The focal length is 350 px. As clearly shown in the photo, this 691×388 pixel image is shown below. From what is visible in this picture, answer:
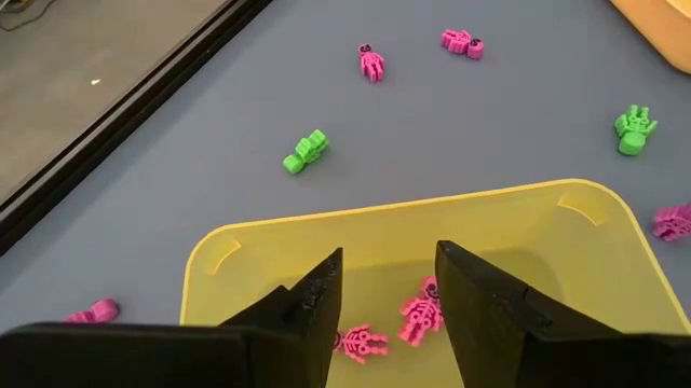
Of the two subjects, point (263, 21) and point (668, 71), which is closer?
point (668, 71)

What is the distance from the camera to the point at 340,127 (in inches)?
10.19

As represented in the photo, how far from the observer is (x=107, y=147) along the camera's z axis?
27.4cm

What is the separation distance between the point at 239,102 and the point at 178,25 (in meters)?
1.654

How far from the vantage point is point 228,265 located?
0.564ft

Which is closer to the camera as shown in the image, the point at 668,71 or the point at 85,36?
the point at 668,71

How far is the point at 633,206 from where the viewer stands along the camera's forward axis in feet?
0.667

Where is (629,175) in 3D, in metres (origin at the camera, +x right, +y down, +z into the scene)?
(0.173, -0.014, 0.212)

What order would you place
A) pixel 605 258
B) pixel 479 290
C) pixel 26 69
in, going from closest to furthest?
1. pixel 479 290
2. pixel 605 258
3. pixel 26 69

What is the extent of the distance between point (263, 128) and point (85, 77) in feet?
5.636

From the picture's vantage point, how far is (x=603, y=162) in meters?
0.219

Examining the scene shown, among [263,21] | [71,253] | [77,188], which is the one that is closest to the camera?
[71,253]

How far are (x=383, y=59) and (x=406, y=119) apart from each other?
65 millimetres

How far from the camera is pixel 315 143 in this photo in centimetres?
23.7

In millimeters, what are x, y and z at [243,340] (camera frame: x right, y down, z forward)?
(-11, 14, 35)

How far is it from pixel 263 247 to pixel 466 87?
0.622 feet

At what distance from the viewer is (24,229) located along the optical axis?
0.250 metres

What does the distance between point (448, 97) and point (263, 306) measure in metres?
0.233

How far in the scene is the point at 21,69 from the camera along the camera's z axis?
159.6 cm

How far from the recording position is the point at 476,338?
3.01 inches

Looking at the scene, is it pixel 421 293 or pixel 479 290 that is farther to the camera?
pixel 421 293

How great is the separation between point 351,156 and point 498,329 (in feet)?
0.618

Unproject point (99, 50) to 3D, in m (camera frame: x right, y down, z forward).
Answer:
(-1.143, -0.678, 1.589)
